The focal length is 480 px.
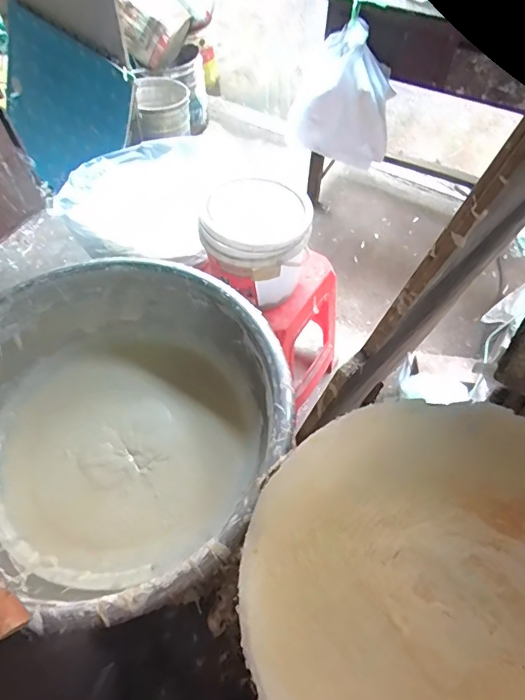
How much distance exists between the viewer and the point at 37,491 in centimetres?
83.4

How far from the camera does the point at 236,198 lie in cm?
103.5

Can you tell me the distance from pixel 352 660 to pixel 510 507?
0.666 ft

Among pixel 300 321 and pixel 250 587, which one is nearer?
pixel 250 587

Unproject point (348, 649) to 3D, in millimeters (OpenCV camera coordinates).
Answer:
(76, 262, 417)

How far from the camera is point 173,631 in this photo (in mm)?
1165

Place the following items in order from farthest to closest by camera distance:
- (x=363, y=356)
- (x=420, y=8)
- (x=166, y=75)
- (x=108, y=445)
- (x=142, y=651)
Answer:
(x=166, y=75) > (x=420, y=8) > (x=142, y=651) > (x=108, y=445) > (x=363, y=356)

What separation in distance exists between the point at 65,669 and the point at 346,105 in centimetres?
175.2

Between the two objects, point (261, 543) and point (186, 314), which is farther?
point (186, 314)

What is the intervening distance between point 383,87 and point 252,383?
108.4 cm

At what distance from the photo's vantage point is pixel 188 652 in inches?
44.80

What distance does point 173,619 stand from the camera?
3.872 ft

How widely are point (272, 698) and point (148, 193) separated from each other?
1234 millimetres

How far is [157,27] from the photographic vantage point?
193.3 cm

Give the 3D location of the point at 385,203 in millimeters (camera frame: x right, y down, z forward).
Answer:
(524, -621, 2027)

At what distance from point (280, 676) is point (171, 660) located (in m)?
0.89

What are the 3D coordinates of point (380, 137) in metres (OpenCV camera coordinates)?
(0.399, -0.716, 1.608)

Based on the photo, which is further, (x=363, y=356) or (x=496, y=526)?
(x=363, y=356)

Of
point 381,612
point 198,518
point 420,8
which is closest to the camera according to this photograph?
point 381,612

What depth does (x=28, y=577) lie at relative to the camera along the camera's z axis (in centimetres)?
71.6

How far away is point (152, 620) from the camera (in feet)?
3.86

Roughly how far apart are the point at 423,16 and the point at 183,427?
1.29 m

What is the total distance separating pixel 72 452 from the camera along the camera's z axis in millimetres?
865
